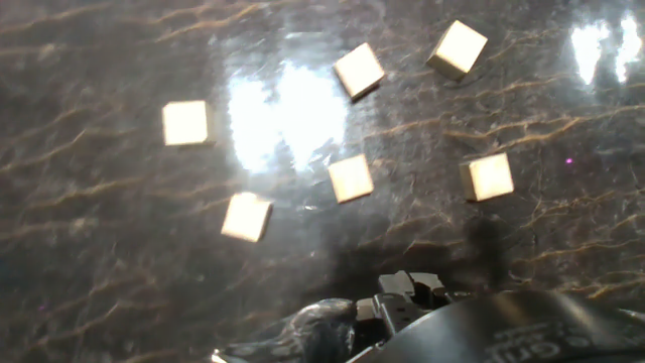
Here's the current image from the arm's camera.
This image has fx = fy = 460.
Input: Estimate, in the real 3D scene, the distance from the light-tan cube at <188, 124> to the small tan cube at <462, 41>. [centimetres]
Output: 22.7 cm
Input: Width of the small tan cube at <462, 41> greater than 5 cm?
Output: no
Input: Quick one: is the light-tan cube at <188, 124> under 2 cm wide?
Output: no
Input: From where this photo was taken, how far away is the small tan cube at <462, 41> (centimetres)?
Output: 36.5 cm
